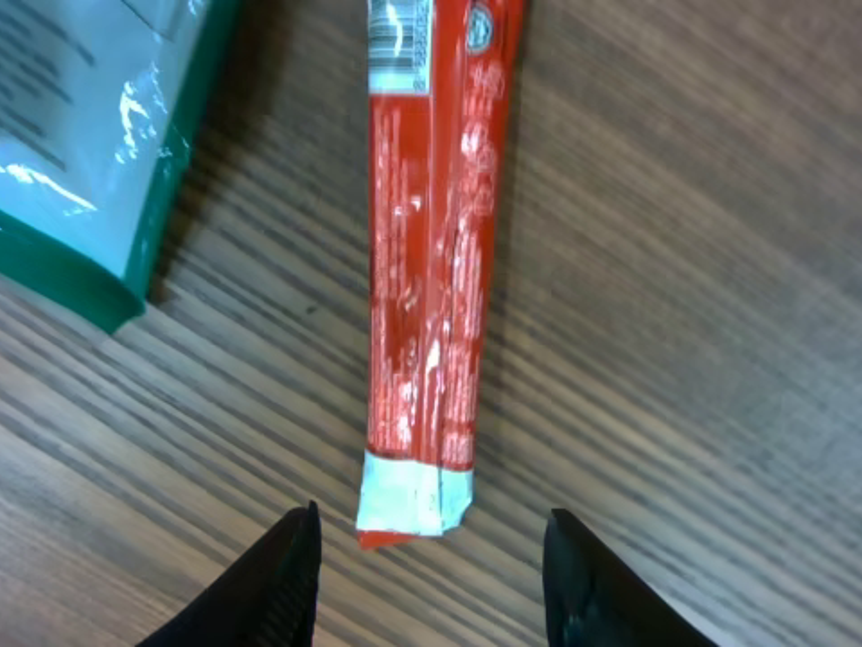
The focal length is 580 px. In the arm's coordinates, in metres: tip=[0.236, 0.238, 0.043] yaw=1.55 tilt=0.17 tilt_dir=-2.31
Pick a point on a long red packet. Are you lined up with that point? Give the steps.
Long red packet: at (442, 42)
Going straight down, the gripper lands at: (452, 428)
Gap right in the image ~ -0.004 m
Gap up in the image ~ 0.079 m
Image right, in the arm's axes = (cos(yaw), sin(yaw)) = (cos(1.55), sin(1.55)) = (0.021, 1.000)
Image up, in the arm's axes = (-sin(yaw), cos(yaw)) = (-1.000, 0.021)
Move = gap right * image right + gap up * image up = -0.004 * (0.021, 1.000) + 0.079 * (-1.000, 0.021) = (-0.079, -0.002) m
Target = tip + move = (0.236, 0.238) + (-0.079, -0.002) = (0.157, 0.236) m
Length of the move = sqrt((-0.079)**2 + (-0.002)**2) = 0.079 m
Lined up (within 0.02 m)? 0.079 >= 0.02, so no
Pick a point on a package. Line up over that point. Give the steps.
Package: at (79, 74)
Going straight down, the gripper lands at: (452, 428)
Gap right in the image ~ -0.085 m
Gap up in the image ~ 0.075 m
Image right, in the arm's axes = (cos(yaw), sin(yaw)) = (cos(1.55), sin(1.55)) = (0.021, 1.000)
Image up, in the arm's axes = (-sin(yaw), cos(yaw)) = (-1.000, 0.021)
Move = gap right * image right + gap up * image up = -0.085 * (0.021, 1.000) + 0.075 * (-1.000, 0.021) = (-0.077, -0.083) m
Target = tip + move = (0.236, 0.238) + (-0.077, -0.083) = (0.159, 0.155) m
Length of the move = sqrt((-0.077)**2 + (-0.083)**2) = 0.113 m
Already lined up (within 0.02 m)? 0.113 >= 0.02, so no
